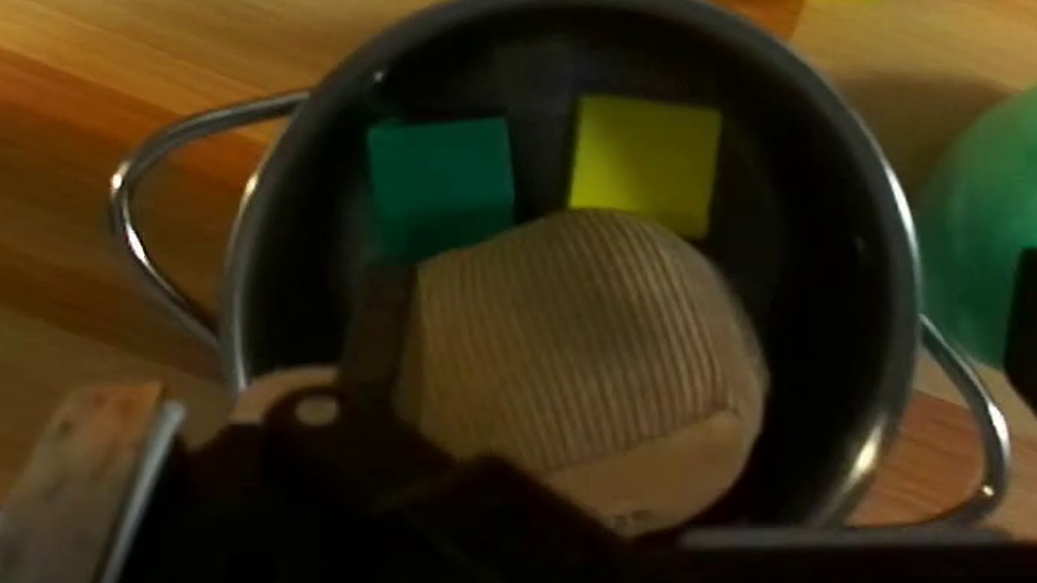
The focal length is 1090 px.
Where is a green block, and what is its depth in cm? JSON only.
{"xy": [441, 168], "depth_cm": 22.3}
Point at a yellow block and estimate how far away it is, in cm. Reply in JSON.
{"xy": [646, 145], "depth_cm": 22.9}
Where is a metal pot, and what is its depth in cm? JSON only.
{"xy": [819, 244], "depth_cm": 22.3}
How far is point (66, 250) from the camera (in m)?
0.28
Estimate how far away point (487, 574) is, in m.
0.08
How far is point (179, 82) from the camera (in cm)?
27.7
